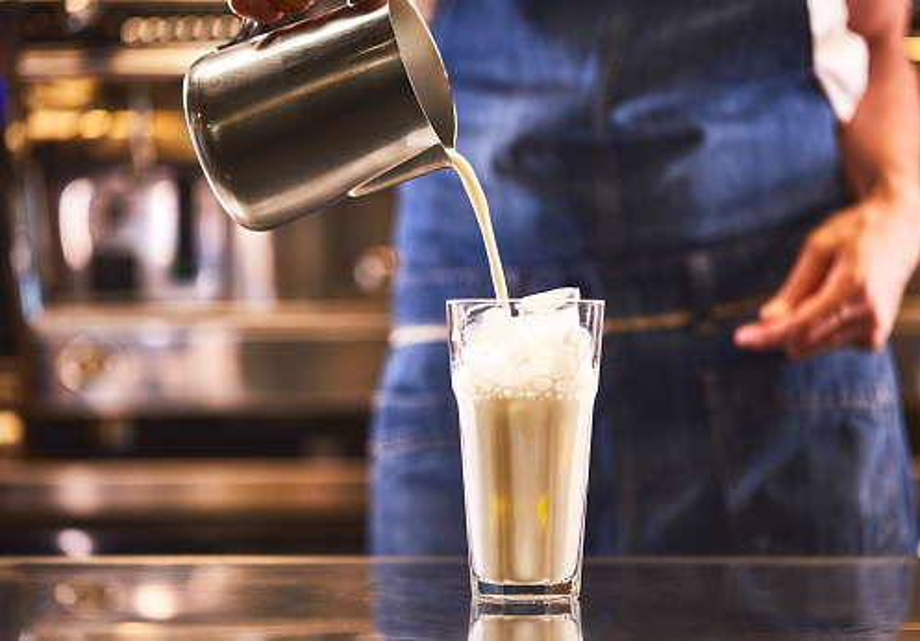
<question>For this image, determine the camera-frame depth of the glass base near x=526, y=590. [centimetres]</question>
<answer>106.5 cm.</answer>
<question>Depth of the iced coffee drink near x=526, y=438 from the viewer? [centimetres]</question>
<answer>Close to 106.4 cm.</answer>
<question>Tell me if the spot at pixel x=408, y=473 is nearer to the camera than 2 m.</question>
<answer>yes</answer>
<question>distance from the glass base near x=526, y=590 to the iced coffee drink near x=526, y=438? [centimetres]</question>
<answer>About 7.9 cm.</answer>
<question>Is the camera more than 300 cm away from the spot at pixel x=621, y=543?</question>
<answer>no</answer>
